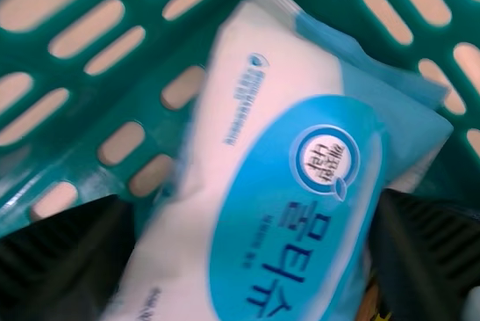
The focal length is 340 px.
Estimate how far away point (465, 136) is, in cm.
13.4
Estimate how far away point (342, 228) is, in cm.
10.0
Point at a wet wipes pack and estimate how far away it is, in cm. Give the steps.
Position in the image: (242, 288)
Opposite edges: (173, 177), (361, 253)
Apparent span = √((361 - 173)² + (253 - 177)²) = 203 px
Real span ≈ 6.2 cm
Distance from the camera = focal length · real span / apparent span = 340 · 6.2 / 203 = 10.4 cm
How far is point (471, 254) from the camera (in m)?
0.081
